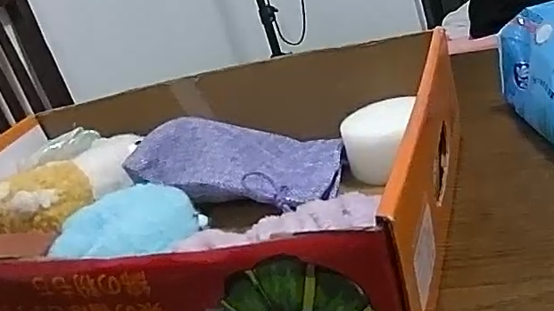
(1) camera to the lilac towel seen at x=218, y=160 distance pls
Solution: Estimated at 15.2 inches.
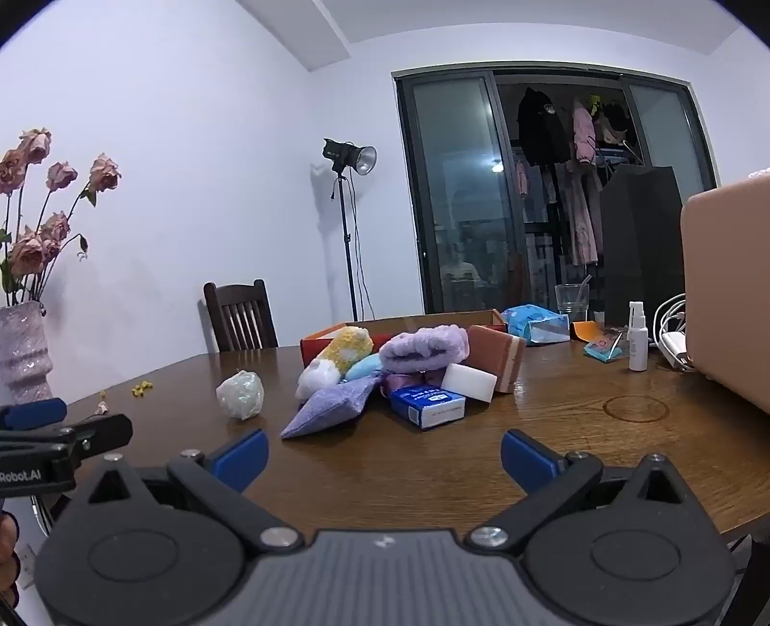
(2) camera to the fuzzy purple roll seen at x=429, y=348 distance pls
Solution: Estimated at 15.7 inches.
